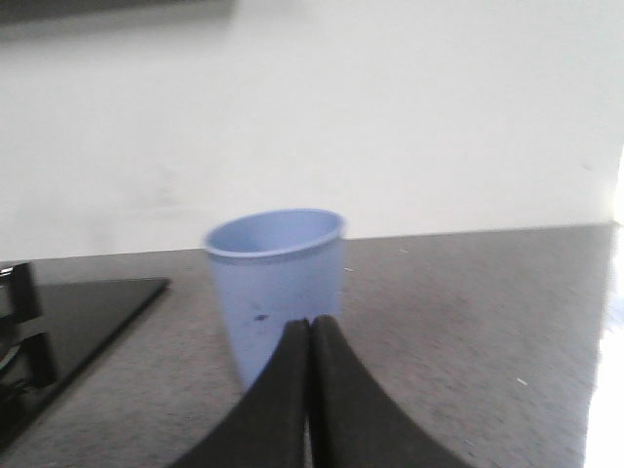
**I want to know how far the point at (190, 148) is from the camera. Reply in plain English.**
56.2 cm.

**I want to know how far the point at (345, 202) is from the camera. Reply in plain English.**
56.3 cm.

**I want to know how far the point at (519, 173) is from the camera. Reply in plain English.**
53.7 cm.

